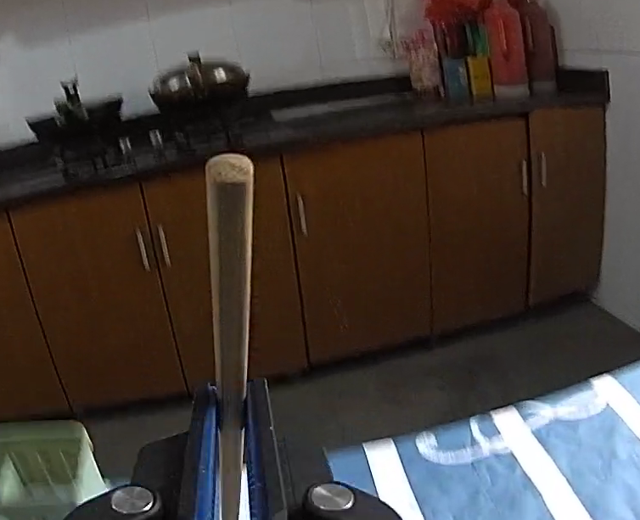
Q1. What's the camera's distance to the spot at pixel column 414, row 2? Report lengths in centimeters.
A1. 188.1 cm, roughly.

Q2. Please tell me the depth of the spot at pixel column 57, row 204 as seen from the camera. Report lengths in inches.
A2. 49.1 in, roughly.

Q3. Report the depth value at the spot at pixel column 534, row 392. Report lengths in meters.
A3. I'd estimate 1.446 m.

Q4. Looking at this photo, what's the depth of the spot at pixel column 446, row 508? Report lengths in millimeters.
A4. Looks like 383 mm.

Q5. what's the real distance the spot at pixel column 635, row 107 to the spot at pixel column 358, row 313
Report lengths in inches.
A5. Roughly 45.6 in.

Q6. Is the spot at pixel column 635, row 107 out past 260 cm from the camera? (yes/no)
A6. No

